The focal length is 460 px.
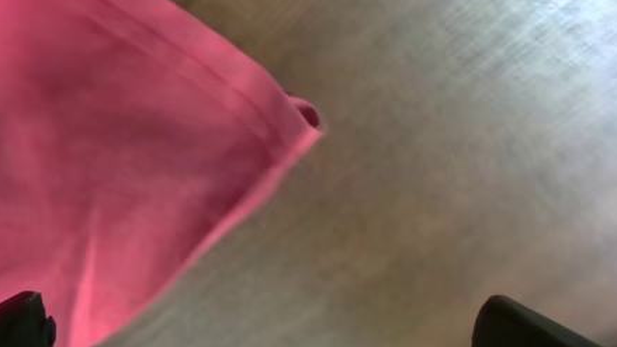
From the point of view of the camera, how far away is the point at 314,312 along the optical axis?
0.584 ft

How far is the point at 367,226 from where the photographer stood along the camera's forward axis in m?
0.158

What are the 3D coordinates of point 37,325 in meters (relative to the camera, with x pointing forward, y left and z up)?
(0.087, 0.054, -0.031)

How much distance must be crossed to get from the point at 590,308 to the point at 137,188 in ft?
0.613

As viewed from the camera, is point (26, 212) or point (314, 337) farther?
point (314, 337)

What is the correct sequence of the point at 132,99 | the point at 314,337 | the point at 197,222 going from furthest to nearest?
the point at 314,337 > the point at 197,222 > the point at 132,99

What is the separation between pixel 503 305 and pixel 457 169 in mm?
65

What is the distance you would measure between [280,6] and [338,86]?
0.091ft

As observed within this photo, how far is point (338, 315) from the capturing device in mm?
181

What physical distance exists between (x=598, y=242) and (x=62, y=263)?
188 mm

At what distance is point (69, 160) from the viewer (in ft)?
0.409

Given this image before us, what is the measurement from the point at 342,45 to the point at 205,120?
42 millimetres

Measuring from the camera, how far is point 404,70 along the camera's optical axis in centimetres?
12.9

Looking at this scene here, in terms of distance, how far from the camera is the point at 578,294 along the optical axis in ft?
0.641

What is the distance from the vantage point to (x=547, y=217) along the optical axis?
16.9 centimetres

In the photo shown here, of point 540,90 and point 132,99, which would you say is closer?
point 132,99

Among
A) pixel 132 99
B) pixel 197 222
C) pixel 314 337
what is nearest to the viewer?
pixel 132 99

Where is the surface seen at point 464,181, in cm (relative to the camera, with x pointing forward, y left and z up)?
(15.4, -5.0, -0.2)

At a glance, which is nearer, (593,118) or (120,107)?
(120,107)

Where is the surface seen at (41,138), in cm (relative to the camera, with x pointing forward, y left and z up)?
(11.9, 7.4, 1.0)

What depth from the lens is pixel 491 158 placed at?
0.150 meters

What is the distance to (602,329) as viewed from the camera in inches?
8.28

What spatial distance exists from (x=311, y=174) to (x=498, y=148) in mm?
59
